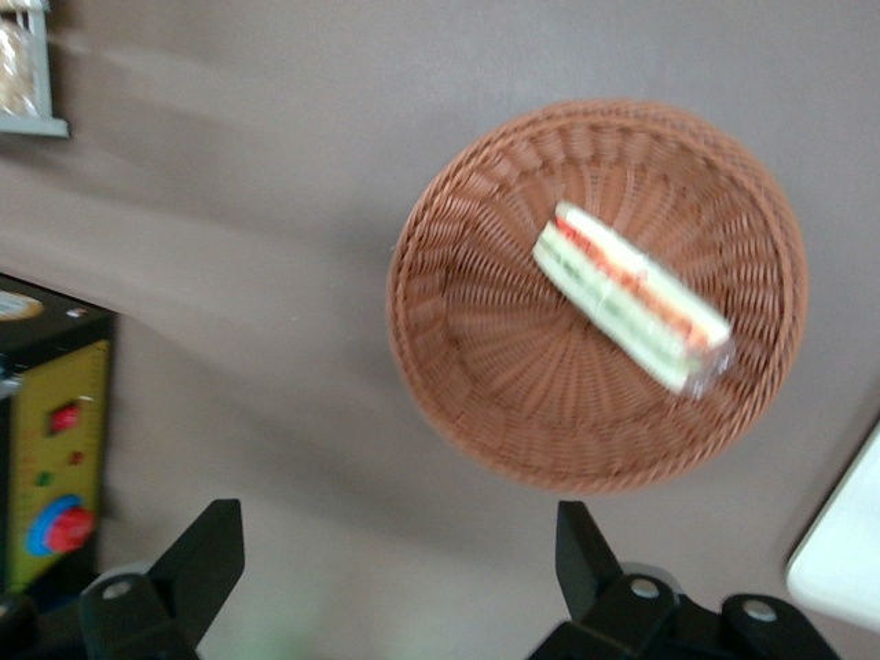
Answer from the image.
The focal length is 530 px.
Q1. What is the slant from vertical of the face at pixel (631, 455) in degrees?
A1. 37

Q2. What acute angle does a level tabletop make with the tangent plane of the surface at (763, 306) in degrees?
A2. 59

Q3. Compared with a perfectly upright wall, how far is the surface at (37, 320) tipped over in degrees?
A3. 0

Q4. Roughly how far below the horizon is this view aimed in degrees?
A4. 71

